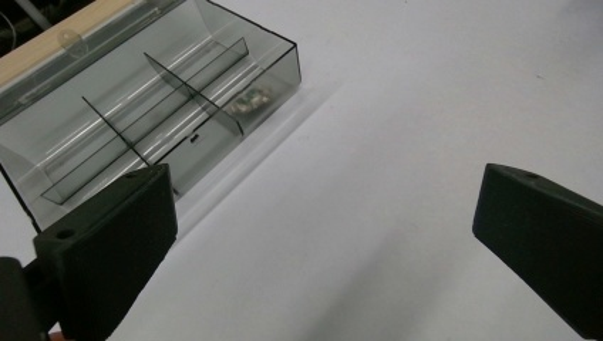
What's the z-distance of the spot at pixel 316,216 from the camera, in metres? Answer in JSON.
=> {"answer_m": 0.188}
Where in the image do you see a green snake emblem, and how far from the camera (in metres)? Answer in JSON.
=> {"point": null, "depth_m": null}
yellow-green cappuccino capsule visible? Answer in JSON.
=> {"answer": false}
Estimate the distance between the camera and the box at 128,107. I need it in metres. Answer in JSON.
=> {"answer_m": 0.253}
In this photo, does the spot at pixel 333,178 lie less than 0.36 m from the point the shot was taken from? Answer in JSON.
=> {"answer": true}
